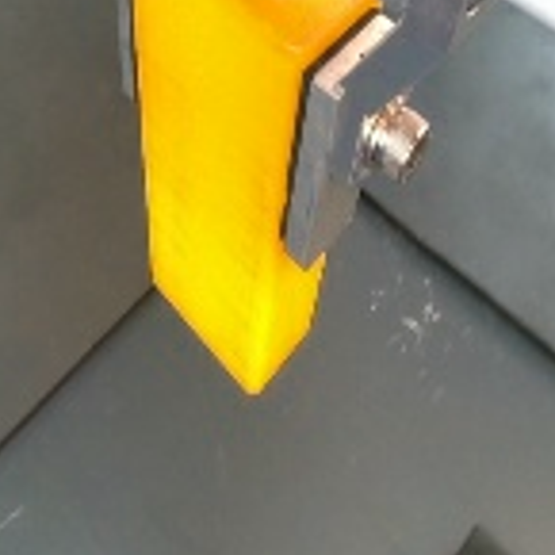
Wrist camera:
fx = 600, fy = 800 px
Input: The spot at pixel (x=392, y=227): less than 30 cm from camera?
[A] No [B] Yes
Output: [A] No
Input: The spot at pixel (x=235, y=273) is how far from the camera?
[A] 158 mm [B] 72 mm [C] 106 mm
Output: [A] 158 mm
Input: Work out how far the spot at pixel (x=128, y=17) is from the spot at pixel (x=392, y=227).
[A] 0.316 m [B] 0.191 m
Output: [A] 0.316 m
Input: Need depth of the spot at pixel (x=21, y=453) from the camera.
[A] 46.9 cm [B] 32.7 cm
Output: [B] 32.7 cm
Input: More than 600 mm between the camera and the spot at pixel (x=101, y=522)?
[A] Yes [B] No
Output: [B] No
